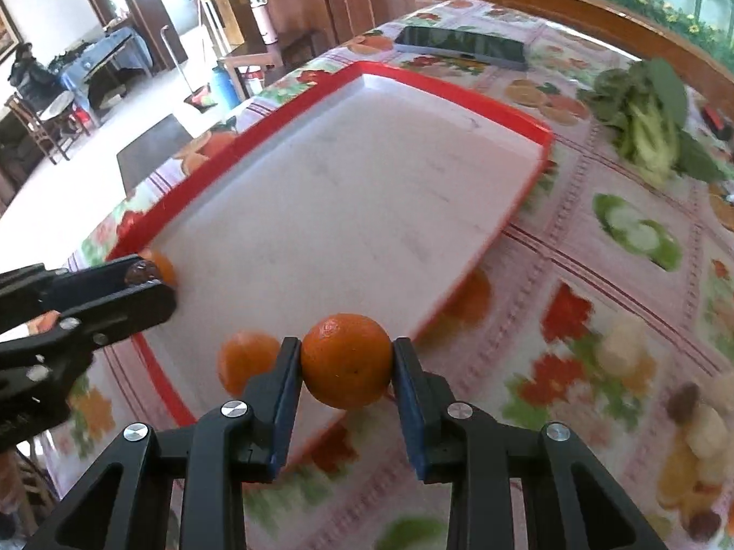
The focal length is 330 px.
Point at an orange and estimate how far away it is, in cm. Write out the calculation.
Position in the image: (346, 355)
Edge pixels: (346, 313), (346, 410)
Size in pixels = 410 − 313 = 97 px
Real size ≈ 3.3 cm
Depth = focal length × real size ÷ size in pixels = 330 × 3.3 ÷ 97 = 11.2 cm
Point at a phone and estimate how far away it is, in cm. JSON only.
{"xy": [497, 50], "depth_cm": 30.3}
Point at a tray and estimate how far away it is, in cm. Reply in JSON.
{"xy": [368, 194], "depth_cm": 22.4}
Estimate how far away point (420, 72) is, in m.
0.309
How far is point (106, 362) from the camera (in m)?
0.192
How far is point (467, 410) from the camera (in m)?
0.076
